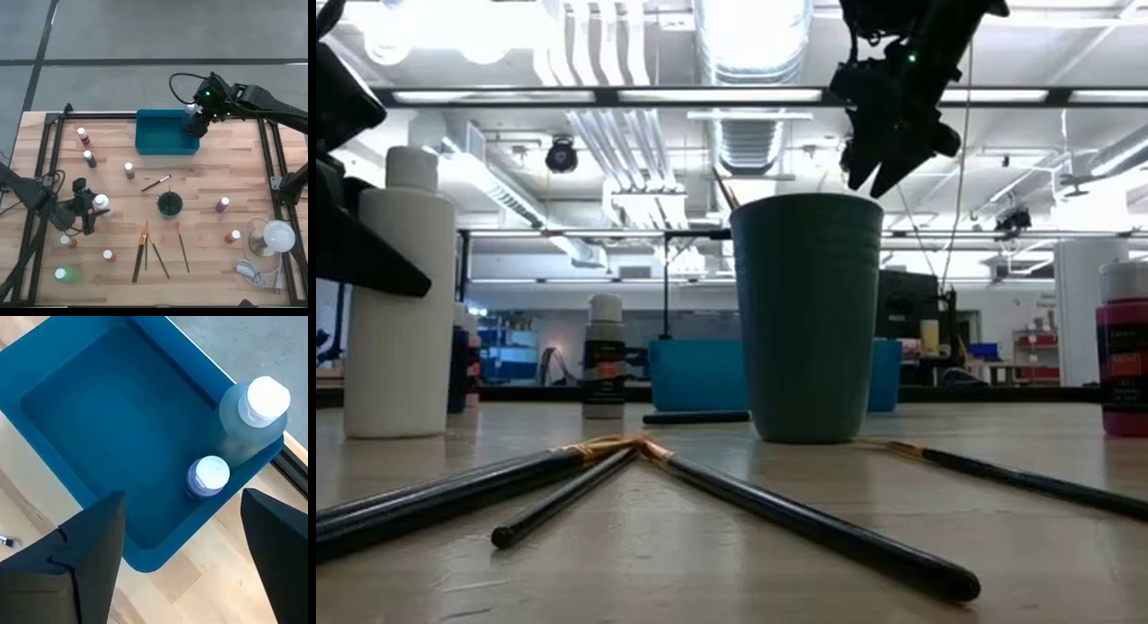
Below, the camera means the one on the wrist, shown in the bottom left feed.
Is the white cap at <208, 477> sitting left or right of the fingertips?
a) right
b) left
a)
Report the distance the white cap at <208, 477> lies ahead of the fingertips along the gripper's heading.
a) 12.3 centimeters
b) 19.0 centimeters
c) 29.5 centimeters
a)
